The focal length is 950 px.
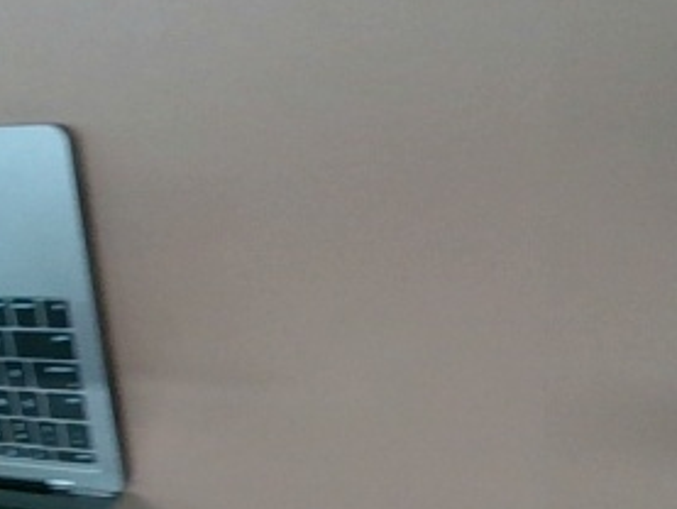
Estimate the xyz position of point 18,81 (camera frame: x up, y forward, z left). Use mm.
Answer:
(87, 489, 163)

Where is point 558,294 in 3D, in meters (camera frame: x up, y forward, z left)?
(-0.019, 0.443, -0.102)

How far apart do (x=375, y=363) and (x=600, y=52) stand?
17.8 cm

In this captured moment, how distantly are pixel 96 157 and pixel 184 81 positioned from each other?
2.52 inches

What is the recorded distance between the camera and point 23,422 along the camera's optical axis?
21.18 inches

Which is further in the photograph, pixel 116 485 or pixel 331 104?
pixel 116 485

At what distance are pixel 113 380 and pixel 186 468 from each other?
6.5 cm

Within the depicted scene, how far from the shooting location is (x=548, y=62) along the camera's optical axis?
1.373 ft

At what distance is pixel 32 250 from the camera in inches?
19.85

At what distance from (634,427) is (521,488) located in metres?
0.065

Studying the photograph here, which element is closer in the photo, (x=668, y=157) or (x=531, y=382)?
(x=668, y=157)

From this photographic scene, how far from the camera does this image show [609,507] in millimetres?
463

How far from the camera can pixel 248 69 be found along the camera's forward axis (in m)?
0.455

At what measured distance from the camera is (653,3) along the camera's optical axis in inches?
15.82

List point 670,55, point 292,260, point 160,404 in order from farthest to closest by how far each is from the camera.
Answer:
point 160,404 → point 292,260 → point 670,55

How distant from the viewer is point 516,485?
0.473 meters

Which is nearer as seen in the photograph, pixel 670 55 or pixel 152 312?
pixel 670 55

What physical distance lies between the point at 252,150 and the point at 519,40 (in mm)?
134

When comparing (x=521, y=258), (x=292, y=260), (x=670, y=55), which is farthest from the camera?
(x=292, y=260)

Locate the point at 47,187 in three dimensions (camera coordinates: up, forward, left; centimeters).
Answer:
(3.4, 49.1, 15.0)

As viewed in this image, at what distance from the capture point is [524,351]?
1.491 feet

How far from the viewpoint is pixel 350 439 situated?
0.492 m

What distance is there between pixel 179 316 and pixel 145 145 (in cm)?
9.0
